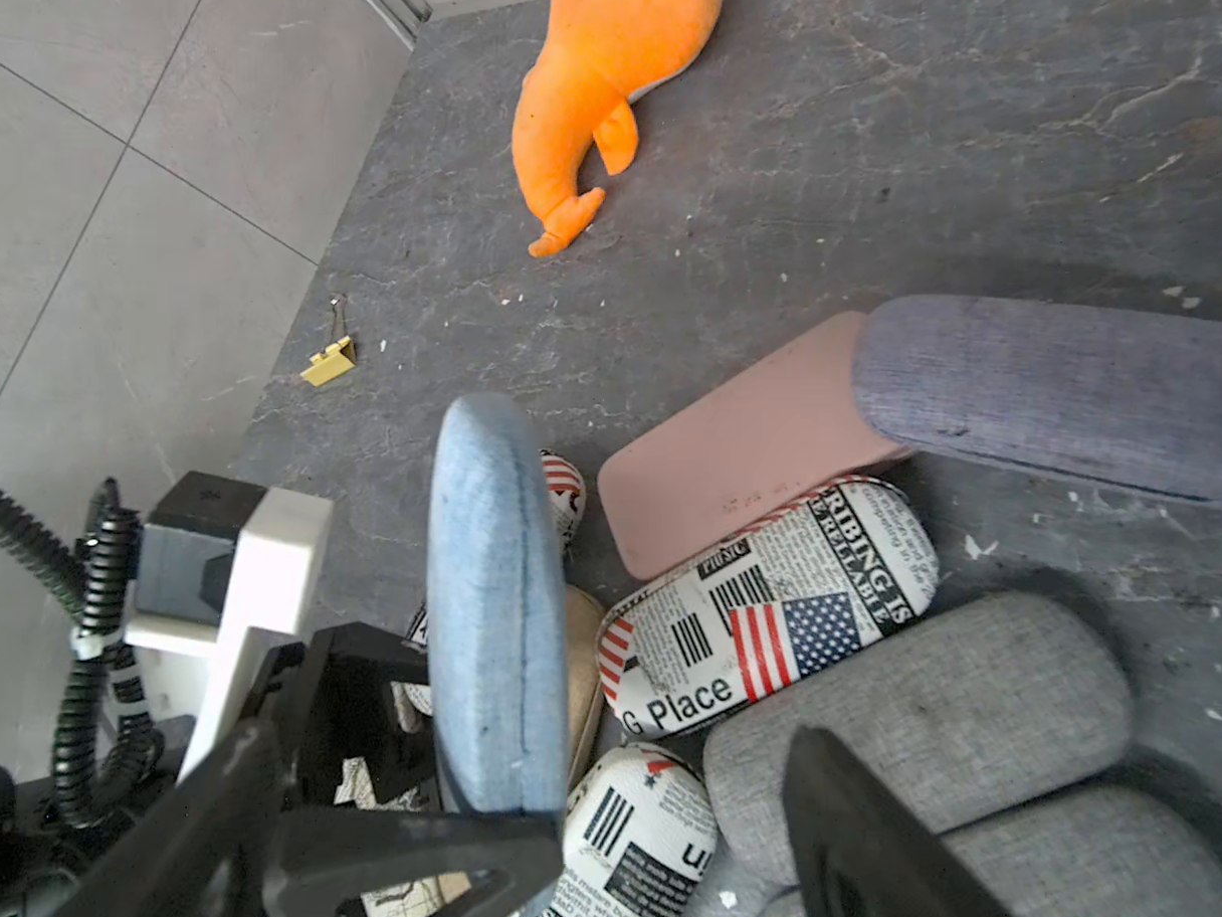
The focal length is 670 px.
The true length of the newspaper-print case seen at (819,580), not its pixel size, is 161 mm.
